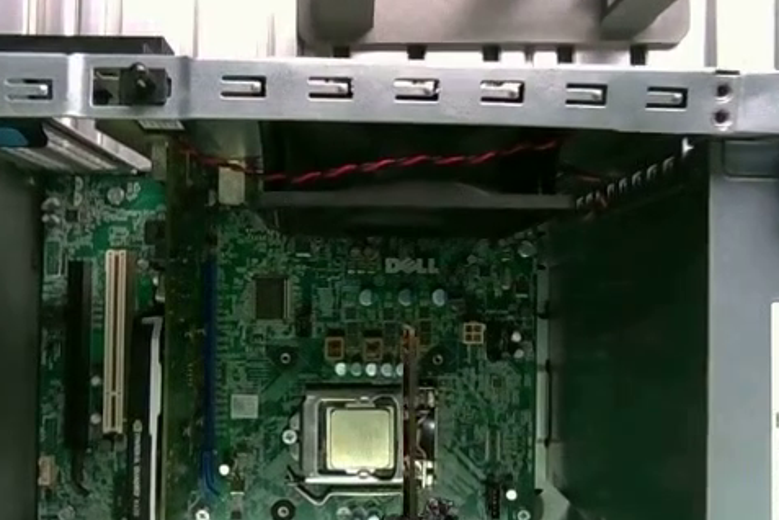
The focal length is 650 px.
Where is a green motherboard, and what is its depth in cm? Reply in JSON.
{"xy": [255, 336], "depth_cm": 31.8}
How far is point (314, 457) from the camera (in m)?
0.313
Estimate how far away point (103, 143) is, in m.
0.261
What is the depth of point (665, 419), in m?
0.207
